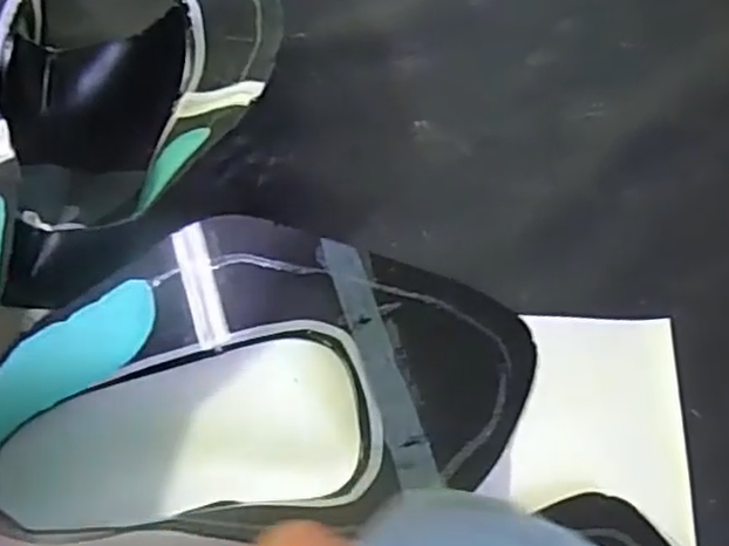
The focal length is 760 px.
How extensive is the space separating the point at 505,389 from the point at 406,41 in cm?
22.6

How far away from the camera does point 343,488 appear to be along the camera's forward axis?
343 mm

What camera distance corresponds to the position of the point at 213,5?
1.335 ft

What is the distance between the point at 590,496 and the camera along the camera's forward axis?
0.339 m

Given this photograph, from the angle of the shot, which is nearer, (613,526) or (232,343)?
(613,526)

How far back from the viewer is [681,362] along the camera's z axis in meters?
0.363

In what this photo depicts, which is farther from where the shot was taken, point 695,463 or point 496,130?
point 496,130

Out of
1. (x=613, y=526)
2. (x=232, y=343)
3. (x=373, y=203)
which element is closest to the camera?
(x=613, y=526)

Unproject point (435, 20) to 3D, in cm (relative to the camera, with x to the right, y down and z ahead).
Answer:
(4.4, -15.6, 47.0)

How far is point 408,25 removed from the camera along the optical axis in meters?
0.470

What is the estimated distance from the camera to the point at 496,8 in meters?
0.470

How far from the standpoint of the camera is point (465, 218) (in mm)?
407

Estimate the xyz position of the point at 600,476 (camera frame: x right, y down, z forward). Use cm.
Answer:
(10.5, 9.1, 34.2)

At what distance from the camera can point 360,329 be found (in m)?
0.373

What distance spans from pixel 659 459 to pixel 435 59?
25.7cm

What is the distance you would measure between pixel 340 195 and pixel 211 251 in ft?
0.301

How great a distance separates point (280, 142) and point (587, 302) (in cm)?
19.2

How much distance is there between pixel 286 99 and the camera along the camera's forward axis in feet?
1.484

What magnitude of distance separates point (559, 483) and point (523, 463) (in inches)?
0.69

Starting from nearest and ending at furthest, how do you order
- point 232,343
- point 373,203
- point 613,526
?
point 613,526, point 232,343, point 373,203

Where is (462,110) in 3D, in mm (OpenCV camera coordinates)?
(56, -94, 440)

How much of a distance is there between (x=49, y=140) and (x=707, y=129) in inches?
14.22
